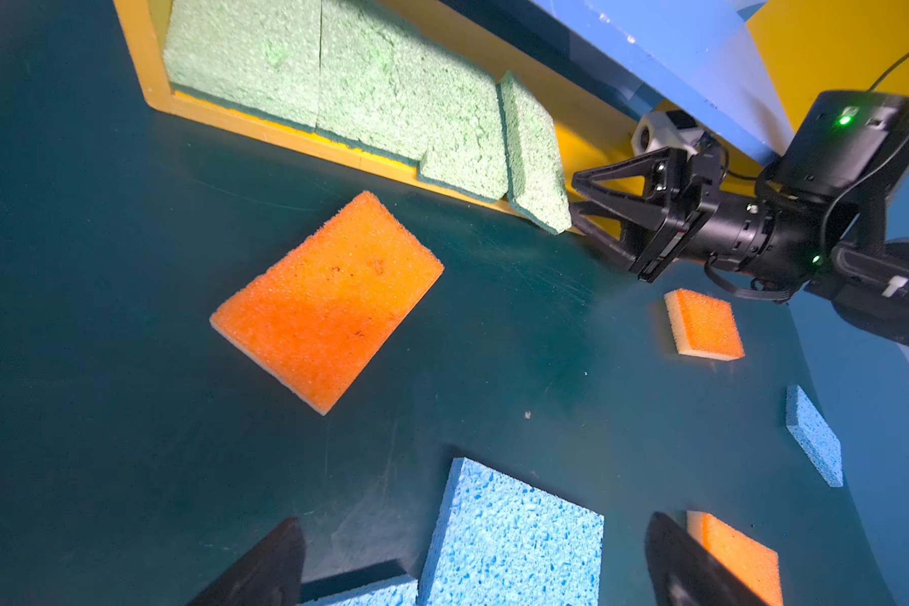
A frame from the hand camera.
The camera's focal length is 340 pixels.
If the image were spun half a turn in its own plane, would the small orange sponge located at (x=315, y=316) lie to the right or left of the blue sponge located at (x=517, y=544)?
right
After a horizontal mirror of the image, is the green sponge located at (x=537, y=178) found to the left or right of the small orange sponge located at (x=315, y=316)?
left
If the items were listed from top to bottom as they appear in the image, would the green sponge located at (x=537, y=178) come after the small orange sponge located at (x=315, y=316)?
no
